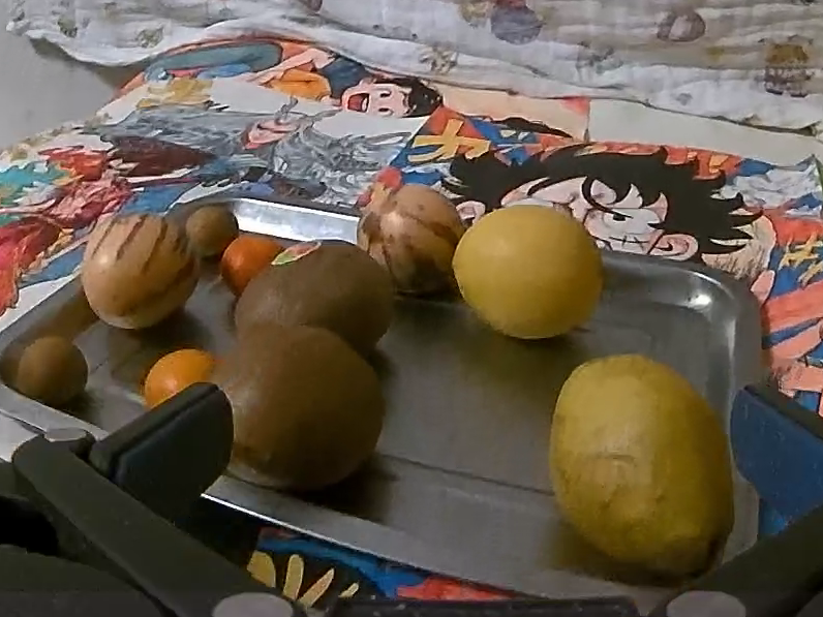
Q: I'm wondering whether the lemon at <526, 268> is less wide than 3 centimetres.
A: no
Q: How far away does the lemon at <526, 268> sit from the point where this was shot? Round it.
A: ~31 centimetres
Q: how far apart the tray at <452, 496> and the lemon at <526, 268>
Round it.
A: ~10 centimetres
Q: Range to the tray at <452, 496>? Round it.
A: ~25 centimetres
